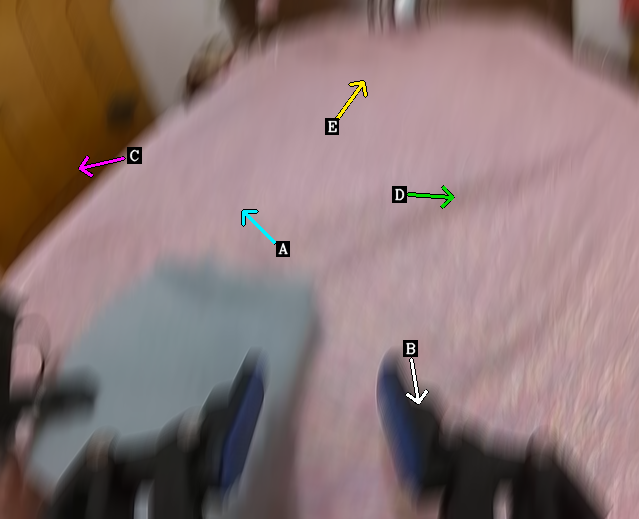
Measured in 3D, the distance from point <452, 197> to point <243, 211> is 8.6 in.
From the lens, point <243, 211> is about 13.5 in away.
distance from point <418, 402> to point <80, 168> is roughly 89.9 in
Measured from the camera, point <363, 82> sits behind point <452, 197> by 13.3 in.
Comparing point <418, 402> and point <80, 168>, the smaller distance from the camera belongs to point <418, 402>.
